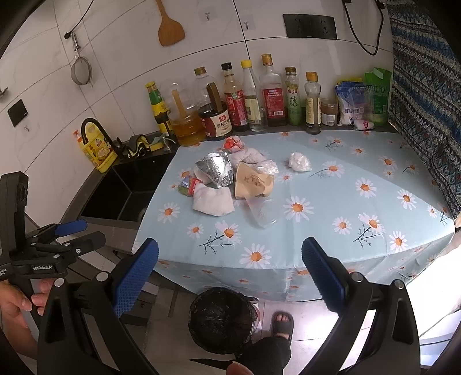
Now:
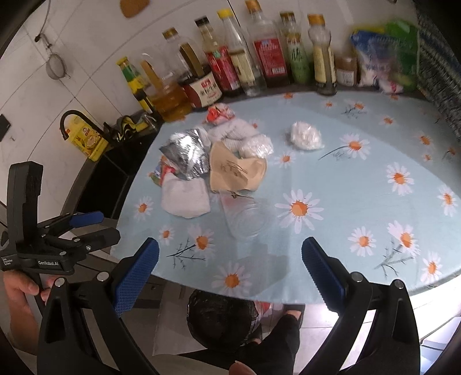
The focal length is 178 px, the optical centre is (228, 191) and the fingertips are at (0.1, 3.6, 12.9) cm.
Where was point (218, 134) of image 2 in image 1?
[237, 158]
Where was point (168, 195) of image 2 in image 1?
[202, 198]
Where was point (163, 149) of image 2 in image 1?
[200, 163]
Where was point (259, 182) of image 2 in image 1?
[271, 190]
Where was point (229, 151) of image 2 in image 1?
[250, 168]
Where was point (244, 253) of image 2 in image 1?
[263, 237]
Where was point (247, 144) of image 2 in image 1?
[261, 166]
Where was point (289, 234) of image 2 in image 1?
[292, 223]
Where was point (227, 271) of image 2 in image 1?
[251, 250]
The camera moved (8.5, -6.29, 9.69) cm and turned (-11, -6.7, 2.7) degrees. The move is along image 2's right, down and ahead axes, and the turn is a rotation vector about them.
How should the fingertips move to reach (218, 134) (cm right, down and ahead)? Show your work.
Same point in image 1: (237, 158)
Lens distortion: small
Without the rotation = (237, 158) rotated by (11, 6.7, -2.7) degrees = (257, 119)
Parallax in x = 257 - 218 = 39 px
Pixels from centre = 257 - 228 = 29 px
Depth = (focal length × move right - pixels from centre × move ahead) / parallax = (178 × 8.5 - 29 × 9.69) / 39 = (1513 - 281.01) / 39 = 1231.99 / 39 = 31.6 cm
Right of the camera ≈ -1.8 cm
Down from the camera ≈ -10.5 cm
From the fingertips = (right, down, depth) - fingertips = (-1.8, -10.5, 31.6) - (0.1, 3.6, 12.9) = (-1.9, -14.1, 18.7) cm
Between the fingers? no
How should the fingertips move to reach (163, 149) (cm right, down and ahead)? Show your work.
Same point in image 1: (200, 163)
Lens distortion: too large to triangulate
Estimated depth ≈ 27.7 cm
Right of the camera ≈ -10.9 cm
Down from the camera ≈ -6.9 cm
From the fingertips = (right, down, depth) - fingertips = (-10.9, -6.9, 27.7) - (0.1, 3.6, 12.9) = (-11.0, -10.5, 14.8) cm
Between the fingers? no
